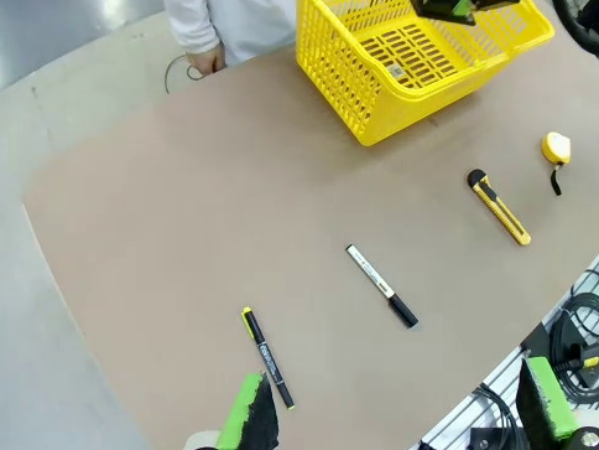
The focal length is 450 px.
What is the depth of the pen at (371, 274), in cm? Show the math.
Physical size ≈ 13.7 cm
Edges: (348, 246), (414, 325)
Apparent size = √((414 - 348)² + (325 - 246)²) = 103 px
Distance from the camera = focal length × physical size / apparent size = 450 × 13.7 / 103 = 59.9 cm
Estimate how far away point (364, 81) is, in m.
0.523
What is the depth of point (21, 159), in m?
1.283
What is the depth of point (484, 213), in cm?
68.6
